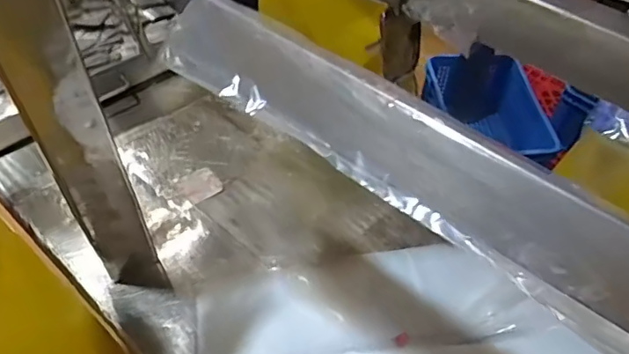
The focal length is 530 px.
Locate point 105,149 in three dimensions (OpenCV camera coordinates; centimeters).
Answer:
(-29.8, -3.8, 78.3)

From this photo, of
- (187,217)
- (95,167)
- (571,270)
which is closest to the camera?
(571,270)

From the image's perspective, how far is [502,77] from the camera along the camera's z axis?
1831mm

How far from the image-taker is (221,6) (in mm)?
600

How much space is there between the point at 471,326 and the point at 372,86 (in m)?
0.601

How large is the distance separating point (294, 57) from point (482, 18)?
0.276 metres

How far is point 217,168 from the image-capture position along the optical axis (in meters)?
1.200

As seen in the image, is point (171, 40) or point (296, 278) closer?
point (171, 40)

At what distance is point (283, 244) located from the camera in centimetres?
108.2

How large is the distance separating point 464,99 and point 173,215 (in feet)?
4.029

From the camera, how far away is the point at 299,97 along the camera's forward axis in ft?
1.844

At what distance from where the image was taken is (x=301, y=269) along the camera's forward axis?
3.429 feet

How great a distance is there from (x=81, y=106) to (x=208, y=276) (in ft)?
1.404

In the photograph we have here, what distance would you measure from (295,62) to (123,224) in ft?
1.692

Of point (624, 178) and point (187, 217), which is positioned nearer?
point (624, 178)

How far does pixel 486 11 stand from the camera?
67.1cm

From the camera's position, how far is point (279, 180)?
1.202 meters

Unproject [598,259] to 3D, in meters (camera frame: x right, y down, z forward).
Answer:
(0.232, 0.067, 0.417)

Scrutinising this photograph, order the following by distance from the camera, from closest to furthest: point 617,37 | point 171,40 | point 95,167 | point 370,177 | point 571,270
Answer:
point 571,270, point 370,177, point 617,37, point 171,40, point 95,167

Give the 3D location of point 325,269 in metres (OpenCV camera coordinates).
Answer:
(0.024, 0.183, 1.045)

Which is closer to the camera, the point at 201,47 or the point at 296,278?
the point at 201,47

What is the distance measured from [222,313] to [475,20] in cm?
64.9

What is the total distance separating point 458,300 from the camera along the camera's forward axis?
0.953m
